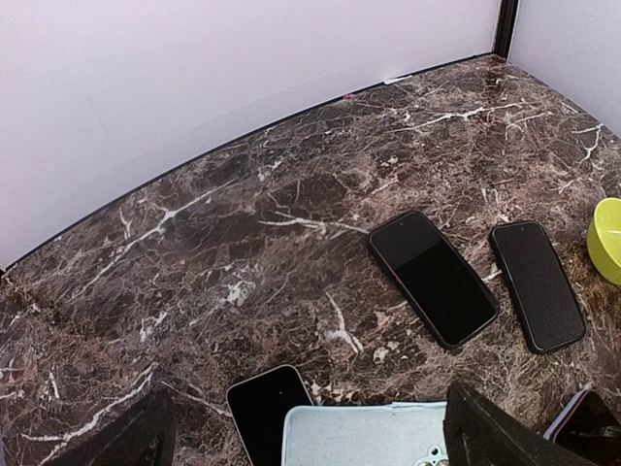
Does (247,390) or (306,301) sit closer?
(247,390)

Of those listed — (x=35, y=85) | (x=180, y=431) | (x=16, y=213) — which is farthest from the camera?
(x=16, y=213)

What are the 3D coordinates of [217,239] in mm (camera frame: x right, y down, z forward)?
(-102, 6, 390)

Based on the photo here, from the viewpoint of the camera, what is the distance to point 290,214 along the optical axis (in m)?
0.40

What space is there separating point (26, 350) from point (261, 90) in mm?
519

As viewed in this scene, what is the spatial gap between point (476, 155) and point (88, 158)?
561 millimetres

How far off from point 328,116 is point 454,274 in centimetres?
31.6

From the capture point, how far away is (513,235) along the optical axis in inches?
12.68

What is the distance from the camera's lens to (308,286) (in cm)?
33.8

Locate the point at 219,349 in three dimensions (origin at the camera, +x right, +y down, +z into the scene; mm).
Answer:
(-82, 113, 310)

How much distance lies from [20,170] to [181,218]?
0.27 metres

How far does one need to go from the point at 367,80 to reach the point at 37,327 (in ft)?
2.19

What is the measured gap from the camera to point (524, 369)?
0.819 ft

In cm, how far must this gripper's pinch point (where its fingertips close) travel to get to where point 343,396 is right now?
20.0

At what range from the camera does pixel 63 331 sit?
0.34 metres

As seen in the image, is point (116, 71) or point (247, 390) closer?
point (247, 390)

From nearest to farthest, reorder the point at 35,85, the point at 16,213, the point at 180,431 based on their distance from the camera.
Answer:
the point at 180,431 < the point at 35,85 < the point at 16,213

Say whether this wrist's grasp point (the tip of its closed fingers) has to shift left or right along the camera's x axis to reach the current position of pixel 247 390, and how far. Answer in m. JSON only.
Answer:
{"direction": "left", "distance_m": 0.052}

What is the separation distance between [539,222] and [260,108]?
17.24 inches

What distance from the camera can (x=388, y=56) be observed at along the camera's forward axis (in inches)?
21.24

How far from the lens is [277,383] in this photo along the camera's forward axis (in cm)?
27.5

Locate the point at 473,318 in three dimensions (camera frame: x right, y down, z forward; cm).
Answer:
(16.2, 8.0, 28.3)

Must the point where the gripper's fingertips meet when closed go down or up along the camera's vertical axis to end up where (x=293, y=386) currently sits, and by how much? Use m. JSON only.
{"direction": "down", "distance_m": 0.079}

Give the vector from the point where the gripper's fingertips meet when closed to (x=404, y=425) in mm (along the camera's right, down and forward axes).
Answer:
(82, 105, 145)

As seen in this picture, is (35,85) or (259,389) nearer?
(259,389)

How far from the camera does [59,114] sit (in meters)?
0.35

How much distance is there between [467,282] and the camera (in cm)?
30.3
